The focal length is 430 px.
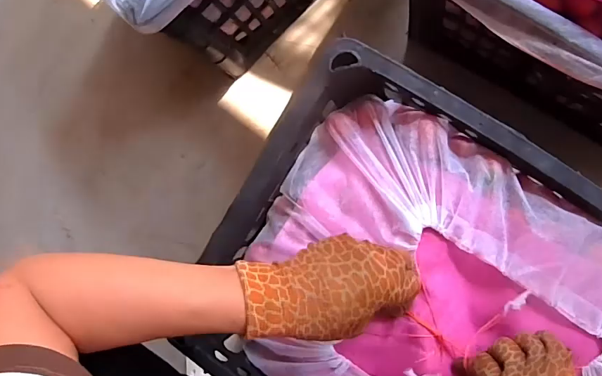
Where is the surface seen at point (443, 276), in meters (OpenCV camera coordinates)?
(0.115, 0.076, 0.337)

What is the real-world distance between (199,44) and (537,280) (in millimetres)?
468

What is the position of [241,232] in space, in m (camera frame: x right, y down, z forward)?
(-0.056, 0.043, 0.407)

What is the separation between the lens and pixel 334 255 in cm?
30.1

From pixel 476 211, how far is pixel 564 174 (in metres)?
0.09

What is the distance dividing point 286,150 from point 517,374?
0.26 m

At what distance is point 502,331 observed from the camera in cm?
32.9

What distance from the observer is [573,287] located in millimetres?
301

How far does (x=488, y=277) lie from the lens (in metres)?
0.33

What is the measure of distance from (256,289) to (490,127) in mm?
223

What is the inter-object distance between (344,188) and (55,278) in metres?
0.24

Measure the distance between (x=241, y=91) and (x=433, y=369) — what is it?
19.82 inches

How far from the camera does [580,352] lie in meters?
0.29

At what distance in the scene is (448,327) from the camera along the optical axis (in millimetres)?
334

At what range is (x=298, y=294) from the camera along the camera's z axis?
0.28 metres

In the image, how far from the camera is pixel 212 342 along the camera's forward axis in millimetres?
420

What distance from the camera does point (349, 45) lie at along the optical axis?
35.4 cm

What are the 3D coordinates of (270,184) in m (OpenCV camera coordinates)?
(-0.027, -0.003, 0.390)
